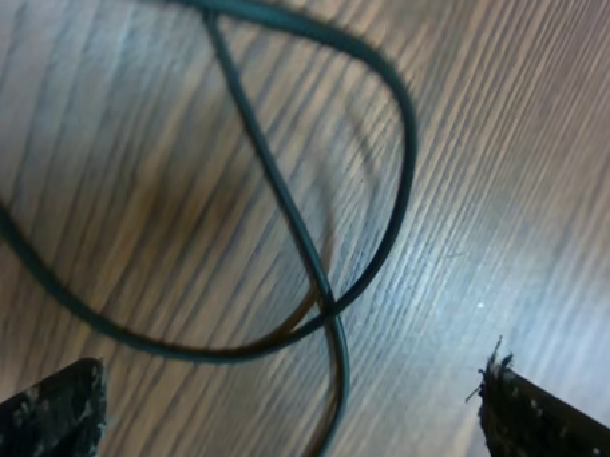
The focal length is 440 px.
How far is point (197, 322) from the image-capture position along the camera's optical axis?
0.502ft

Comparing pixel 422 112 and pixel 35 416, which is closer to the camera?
pixel 35 416

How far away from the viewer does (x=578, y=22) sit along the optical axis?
16.6 cm

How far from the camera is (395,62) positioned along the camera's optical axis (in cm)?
15.1

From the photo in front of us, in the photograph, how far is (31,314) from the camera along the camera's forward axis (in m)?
0.14

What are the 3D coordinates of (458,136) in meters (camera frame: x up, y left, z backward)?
(0.034, -0.057, -0.164)

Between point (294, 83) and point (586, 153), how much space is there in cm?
12.7

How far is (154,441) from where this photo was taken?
0.520 ft

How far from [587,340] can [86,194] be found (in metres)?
0.22

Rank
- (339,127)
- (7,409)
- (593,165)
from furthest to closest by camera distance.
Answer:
1. (593,165)
2. (339,127)
3. (7,409)

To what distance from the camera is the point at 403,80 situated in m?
0.15

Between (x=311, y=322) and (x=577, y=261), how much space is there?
12.3 cm

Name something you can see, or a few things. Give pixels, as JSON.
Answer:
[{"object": "looped cable", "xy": [325, 305]}]

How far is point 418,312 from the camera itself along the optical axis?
176 mm

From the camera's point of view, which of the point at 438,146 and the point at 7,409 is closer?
the point at 7,409

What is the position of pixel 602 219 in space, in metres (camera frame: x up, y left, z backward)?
(0.004, -0.130, -0.191)

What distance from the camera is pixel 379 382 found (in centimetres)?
17.8

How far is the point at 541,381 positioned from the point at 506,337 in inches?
1.34
